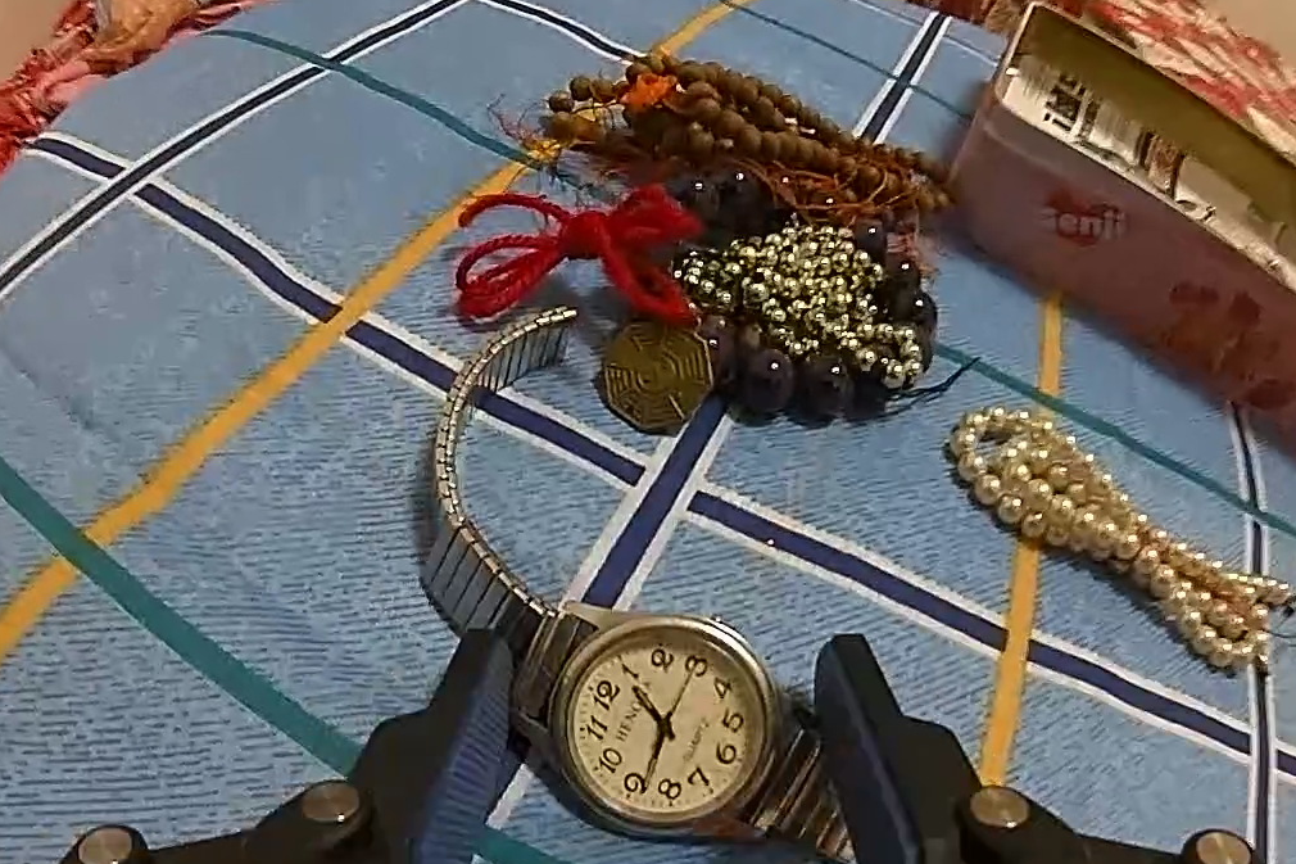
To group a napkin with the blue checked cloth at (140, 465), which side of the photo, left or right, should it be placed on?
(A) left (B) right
A
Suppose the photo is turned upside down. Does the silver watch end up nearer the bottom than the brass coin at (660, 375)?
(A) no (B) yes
A
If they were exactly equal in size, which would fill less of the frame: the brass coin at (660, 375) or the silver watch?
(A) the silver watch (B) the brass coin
B
